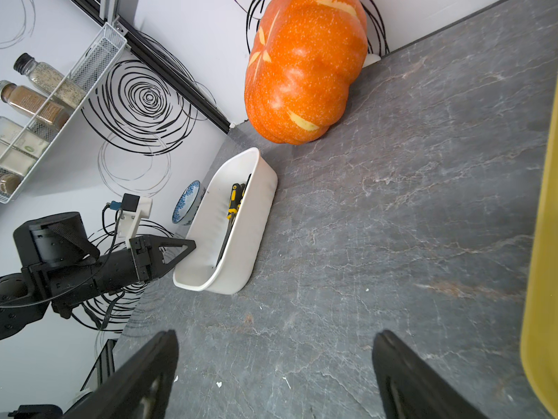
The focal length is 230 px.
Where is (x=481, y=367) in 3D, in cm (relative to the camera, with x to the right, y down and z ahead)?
(13.4, 9.7, 15.7)

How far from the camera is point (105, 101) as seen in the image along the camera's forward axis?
0.65 m

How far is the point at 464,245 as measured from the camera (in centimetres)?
19.4

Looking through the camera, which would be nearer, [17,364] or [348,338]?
[348,338]

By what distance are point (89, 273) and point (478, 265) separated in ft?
1.52

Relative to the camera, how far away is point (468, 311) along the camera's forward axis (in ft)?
0.57

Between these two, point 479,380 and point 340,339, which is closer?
point 479,380

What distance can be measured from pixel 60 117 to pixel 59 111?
12mm

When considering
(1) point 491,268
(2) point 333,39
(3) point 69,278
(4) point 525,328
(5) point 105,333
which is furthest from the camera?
(5) point 105,333

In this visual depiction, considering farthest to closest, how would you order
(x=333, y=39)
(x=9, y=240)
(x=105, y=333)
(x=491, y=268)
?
1. (x=105, y=333)
2. (x=9, y=240)
3. (x=333, y=39)
4. (x=491, y=268)

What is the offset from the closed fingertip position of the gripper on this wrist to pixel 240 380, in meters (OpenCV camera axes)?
(-0.046, 0.140, 0.185)

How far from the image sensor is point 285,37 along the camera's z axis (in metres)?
0.30

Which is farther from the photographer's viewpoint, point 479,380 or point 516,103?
point 516,103

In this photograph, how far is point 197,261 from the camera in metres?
0.45

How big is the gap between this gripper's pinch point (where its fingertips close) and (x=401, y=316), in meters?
0.15

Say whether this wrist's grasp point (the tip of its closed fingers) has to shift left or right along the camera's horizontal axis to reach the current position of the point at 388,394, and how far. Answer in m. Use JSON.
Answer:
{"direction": "right", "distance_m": 0.042}

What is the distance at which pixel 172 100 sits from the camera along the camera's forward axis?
2.474 ft

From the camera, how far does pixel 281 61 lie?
0.31m

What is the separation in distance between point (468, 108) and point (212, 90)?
0.70m

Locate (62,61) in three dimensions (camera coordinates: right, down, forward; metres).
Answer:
(-0.554, -0.353, 0.584)

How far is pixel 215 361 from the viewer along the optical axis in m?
0.33

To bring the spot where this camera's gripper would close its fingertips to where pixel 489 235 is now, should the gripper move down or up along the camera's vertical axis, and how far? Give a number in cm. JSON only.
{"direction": "up", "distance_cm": 3.2}

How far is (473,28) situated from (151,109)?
0.77 meters

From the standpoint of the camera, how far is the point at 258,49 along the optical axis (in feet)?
1.23

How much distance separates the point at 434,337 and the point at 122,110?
0.84m

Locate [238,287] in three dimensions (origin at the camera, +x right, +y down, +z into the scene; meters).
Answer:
(-0.062, 0.108, 0.351)

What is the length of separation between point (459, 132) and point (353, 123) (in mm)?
149
